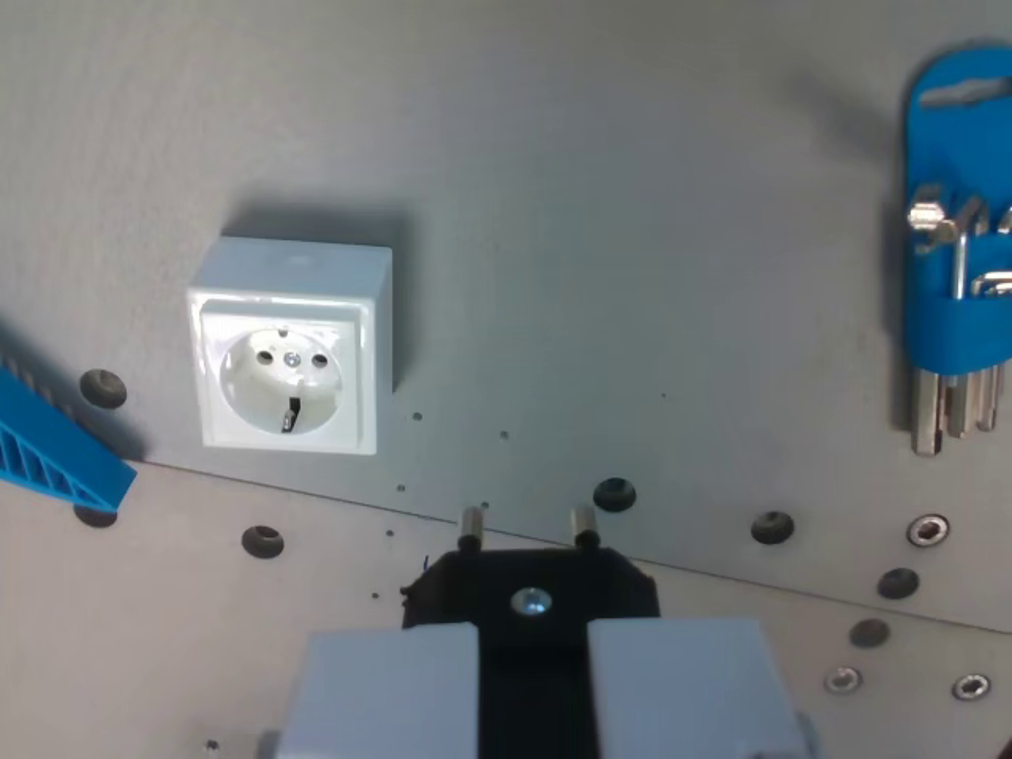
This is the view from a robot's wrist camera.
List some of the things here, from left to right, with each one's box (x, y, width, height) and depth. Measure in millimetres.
blue plastic part: [0, 368, 136, 144]; 355 mm
white power socket: [187, 237, 205, 218]; 326 mm
blue plastic part: [906, 46, 106, 329]; 331 mm
blue hex key set: [906, 46, 106, 409]; 327 mm

